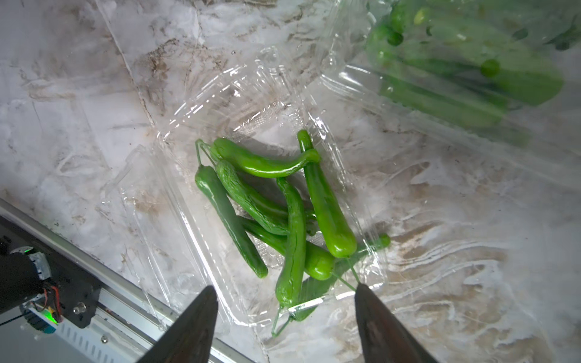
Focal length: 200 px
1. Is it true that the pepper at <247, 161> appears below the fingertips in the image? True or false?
false
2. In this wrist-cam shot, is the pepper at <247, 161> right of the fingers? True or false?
false
